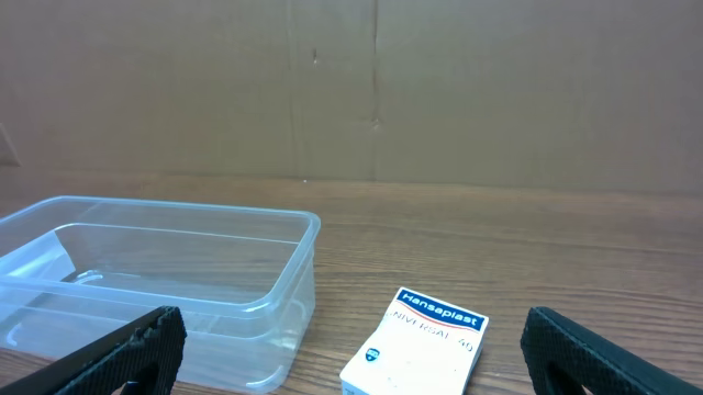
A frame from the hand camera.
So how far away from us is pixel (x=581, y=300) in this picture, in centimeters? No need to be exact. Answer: 35 cm.
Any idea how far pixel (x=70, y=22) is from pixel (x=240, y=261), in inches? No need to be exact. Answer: 24 in.
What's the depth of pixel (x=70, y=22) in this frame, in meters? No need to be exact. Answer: 0.64 m.
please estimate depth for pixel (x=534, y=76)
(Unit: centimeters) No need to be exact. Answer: 53 cm.
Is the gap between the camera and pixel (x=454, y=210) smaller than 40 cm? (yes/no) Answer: No.
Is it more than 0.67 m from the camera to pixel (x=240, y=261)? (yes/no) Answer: No.
